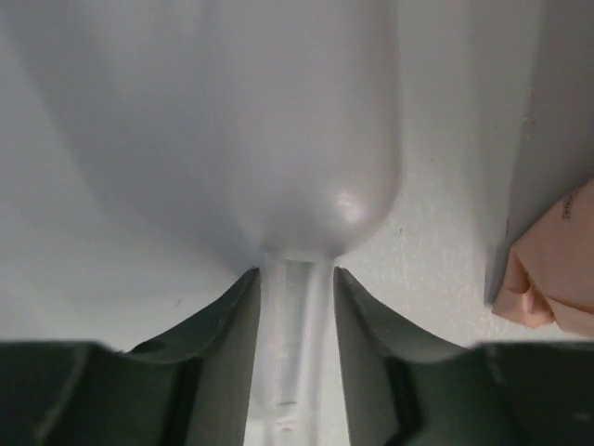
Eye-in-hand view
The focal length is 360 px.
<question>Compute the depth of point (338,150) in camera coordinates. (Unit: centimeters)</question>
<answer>13.3 centimeters</answer>
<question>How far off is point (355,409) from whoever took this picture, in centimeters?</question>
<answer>9.4 centimeters</answer>
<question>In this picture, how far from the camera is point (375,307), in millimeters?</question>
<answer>102 millimeters</answer>
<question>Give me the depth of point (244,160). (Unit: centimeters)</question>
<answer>12.8 centimeters</answer>
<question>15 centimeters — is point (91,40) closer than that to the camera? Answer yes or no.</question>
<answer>yes</answer>
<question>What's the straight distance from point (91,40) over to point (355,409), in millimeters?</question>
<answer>127 millimeters</answer>
